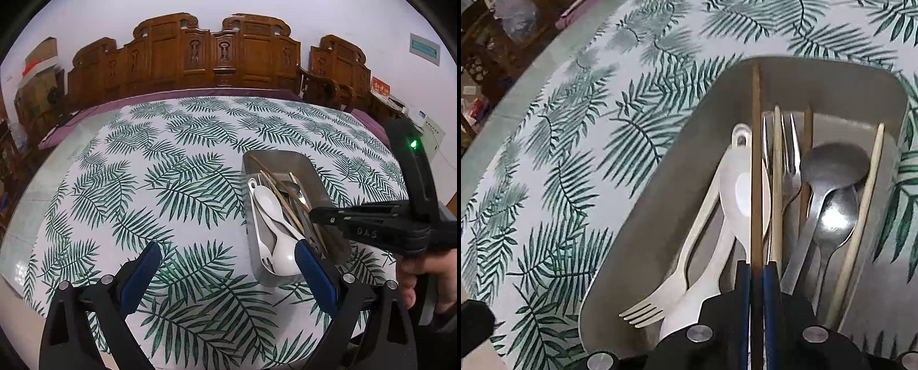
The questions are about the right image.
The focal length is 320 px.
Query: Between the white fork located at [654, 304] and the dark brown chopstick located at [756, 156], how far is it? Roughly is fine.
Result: 0.11 m.
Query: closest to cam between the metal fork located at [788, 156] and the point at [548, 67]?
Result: The metal fork located at [788, 156].
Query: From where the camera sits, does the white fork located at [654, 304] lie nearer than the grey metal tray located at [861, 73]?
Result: No.
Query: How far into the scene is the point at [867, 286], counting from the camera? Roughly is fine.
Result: 0.14 m.
